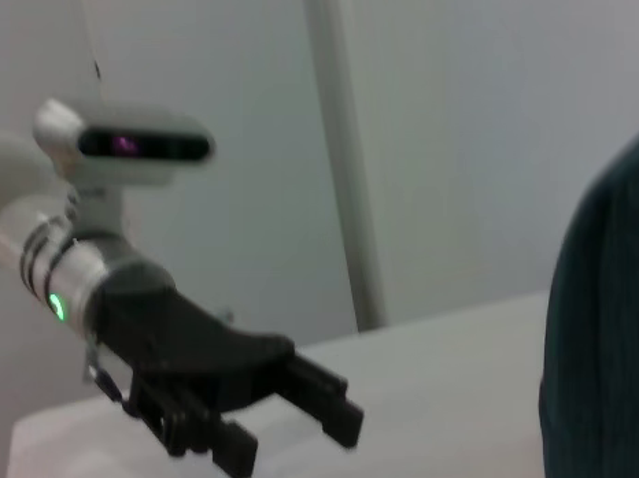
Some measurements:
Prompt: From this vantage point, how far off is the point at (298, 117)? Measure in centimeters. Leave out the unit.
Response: 139.6

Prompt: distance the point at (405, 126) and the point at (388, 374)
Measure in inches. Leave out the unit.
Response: 22.0

